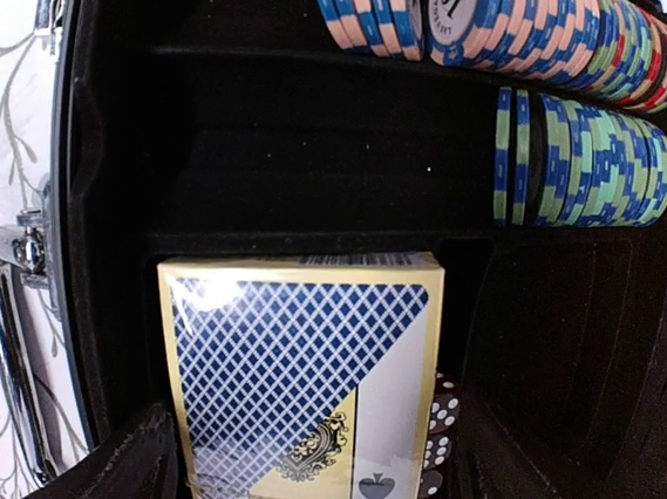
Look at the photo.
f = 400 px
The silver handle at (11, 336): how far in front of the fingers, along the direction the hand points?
0.8 centimetres
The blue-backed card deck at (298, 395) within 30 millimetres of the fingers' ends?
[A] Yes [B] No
A
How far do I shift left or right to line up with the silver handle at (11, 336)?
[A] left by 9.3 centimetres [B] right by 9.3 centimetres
A
